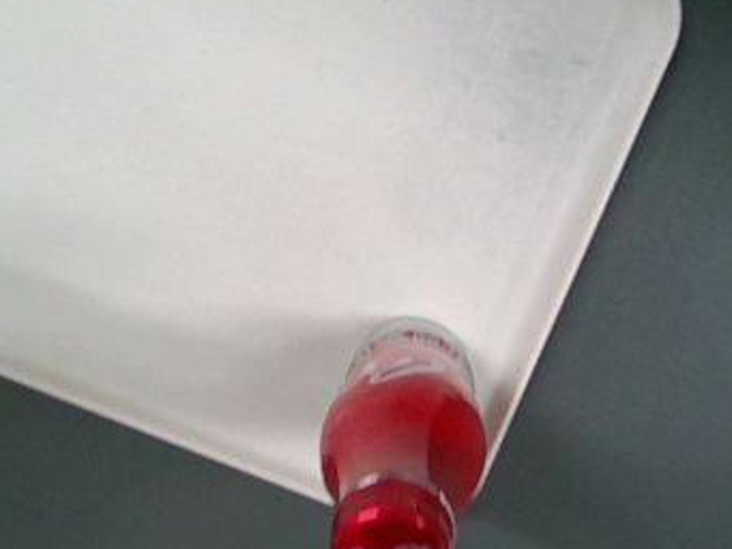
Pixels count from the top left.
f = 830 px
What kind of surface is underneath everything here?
Everything rests on a plain, dark grey-green surface.

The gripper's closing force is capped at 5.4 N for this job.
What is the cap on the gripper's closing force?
5.4 N

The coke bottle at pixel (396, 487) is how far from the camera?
The coke bottle at pixel (396, 487) is at a depth of 0.206 m.

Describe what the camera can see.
A pale, shallow tray with rounded corners and a raised rim fills much of the view. A small bottle stands near one of its corners, and the rest of the tray that's in view is empty apart from some faint marks and shadows.

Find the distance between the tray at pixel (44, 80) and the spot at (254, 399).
The tray at pixel (44, 80) and the spot at (254, 399) are 0.161 m apart.

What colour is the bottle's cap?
Shiny red

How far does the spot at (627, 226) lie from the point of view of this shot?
Looking through the camera, the spot at (627, 226) is about 0.353 m away.

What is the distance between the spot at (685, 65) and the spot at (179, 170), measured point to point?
The actual distance between the spot at (685, 65) and the spot at (179, 170) is close to 0.218 m.

